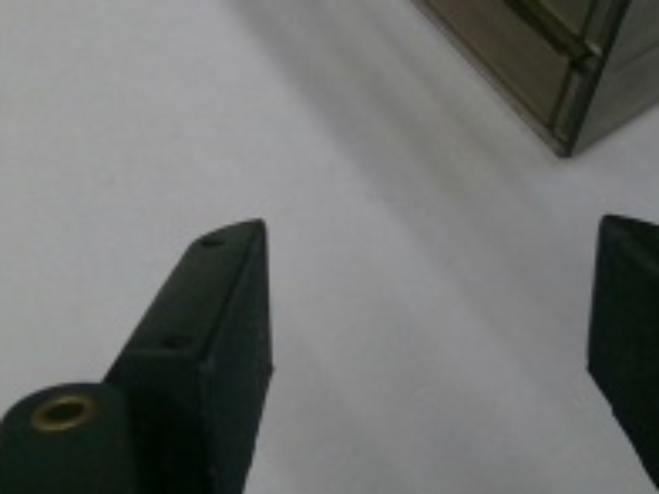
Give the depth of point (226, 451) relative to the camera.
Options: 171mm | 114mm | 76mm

76mm

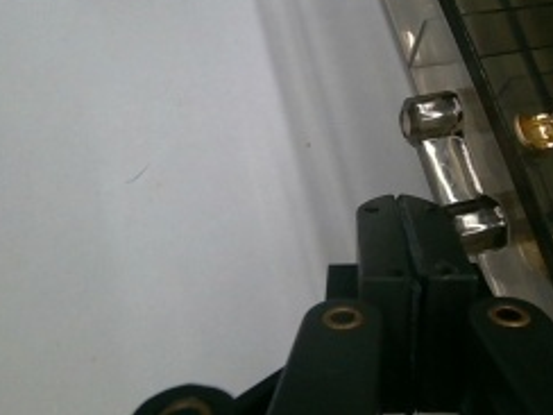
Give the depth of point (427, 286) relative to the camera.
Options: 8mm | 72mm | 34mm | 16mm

72mm

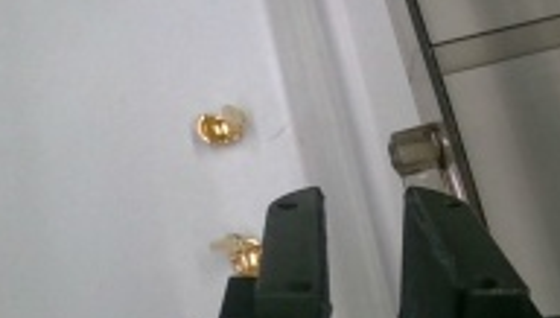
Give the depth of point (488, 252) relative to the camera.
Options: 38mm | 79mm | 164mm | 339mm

79mm

